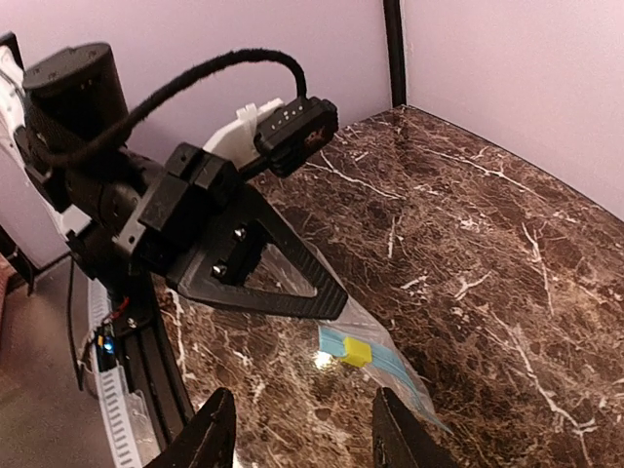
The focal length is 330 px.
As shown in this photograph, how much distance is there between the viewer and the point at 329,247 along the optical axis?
49.0 cm

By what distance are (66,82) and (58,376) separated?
472mm

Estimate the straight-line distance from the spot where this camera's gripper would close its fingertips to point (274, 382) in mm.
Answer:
287

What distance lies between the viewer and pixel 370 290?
42.2cm

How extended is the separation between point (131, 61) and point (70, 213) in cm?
31.0

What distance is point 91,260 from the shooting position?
0.388 metres

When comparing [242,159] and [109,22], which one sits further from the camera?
[109,22]

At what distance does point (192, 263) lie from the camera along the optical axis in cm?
15.9

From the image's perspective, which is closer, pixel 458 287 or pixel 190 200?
pixel 190 200

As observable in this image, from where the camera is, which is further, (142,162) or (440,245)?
(440,245)

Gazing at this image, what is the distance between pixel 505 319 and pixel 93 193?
435 millimetres

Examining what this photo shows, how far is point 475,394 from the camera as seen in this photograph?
0.969 feet

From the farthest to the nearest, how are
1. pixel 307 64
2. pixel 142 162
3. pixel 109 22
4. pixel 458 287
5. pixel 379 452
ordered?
pixel 307 64 → pixel 109 22 → pixel 458 287 → pixel 142 162 → pixel 379 452

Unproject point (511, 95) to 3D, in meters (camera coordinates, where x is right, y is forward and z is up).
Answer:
(0.416, 0.537, 0.279)

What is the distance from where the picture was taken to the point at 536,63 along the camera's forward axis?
0.450 m

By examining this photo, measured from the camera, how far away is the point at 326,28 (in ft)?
2.110

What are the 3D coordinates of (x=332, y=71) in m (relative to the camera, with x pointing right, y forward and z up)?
(0.070, 0.714, 0.380)

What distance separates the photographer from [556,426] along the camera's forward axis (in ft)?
0.789

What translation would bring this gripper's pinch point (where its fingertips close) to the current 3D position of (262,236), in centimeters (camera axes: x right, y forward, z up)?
(-2.2, 8.3, 5.1)

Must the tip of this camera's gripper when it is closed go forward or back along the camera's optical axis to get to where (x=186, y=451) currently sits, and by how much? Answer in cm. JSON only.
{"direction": "back", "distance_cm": 3.4}

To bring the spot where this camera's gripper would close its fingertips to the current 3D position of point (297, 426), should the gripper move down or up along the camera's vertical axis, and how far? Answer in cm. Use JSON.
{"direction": "down", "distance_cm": 15.0}

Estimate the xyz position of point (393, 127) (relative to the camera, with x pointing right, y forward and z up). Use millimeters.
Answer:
(207, 719, 246)

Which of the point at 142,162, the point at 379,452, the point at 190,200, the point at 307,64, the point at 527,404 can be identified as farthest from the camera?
the point at 307,64

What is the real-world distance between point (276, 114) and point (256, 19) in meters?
0.519

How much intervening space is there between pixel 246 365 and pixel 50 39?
60.8 centimetres

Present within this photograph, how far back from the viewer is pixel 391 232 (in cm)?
48.7

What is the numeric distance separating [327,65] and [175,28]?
1.145 feet
